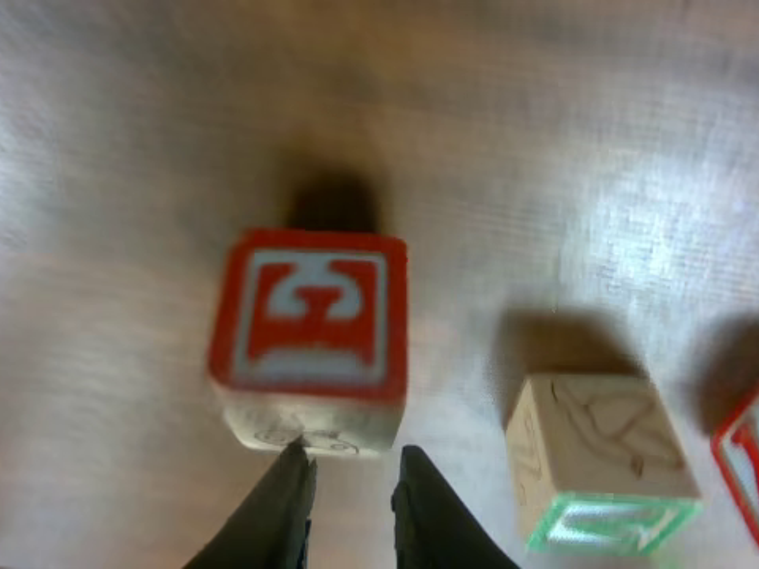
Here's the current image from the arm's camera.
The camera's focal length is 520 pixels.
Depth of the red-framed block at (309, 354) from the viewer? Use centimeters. 7.5 centimeters from the camera.
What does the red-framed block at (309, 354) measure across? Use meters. 0.029 meters or so.
